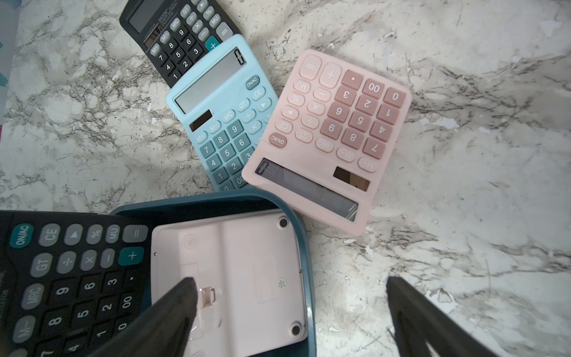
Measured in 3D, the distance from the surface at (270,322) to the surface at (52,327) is 16.4 centimetres.
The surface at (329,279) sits 21.1 centimetres from the camera.
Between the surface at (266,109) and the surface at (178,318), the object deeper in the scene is the surface at (266,109).
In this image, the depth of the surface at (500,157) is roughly 17.6 centimetres.
